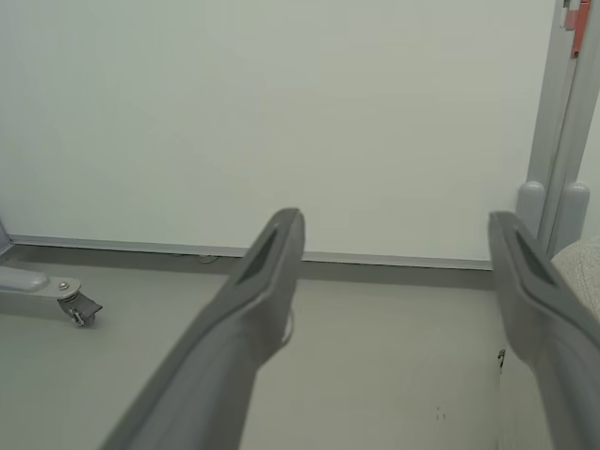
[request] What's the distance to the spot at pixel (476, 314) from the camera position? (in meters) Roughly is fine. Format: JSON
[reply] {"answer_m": 0.75}
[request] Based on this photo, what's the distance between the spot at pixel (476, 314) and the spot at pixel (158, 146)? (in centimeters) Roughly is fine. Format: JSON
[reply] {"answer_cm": 59}
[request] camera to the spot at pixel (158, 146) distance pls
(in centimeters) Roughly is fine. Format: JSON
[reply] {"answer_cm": 77}
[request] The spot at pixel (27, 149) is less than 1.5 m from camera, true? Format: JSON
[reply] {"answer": true}
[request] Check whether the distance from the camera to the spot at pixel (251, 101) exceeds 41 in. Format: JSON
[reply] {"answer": false}
